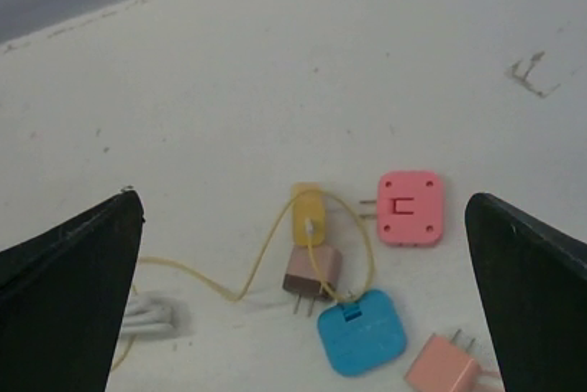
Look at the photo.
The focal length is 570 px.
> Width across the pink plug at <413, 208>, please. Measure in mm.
The real-world width of the pink plug at <413, 208> is close to 58 millimetres.
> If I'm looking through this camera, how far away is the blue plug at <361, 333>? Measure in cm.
The blue plug at <361, 333> has a depth from the camera of 45.6 centimetres.
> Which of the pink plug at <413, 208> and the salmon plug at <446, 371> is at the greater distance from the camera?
Between the pink plug at <413, 208> and the salmon plug at <446, 371>, the greater distance from the camera belongs to the pink plug.
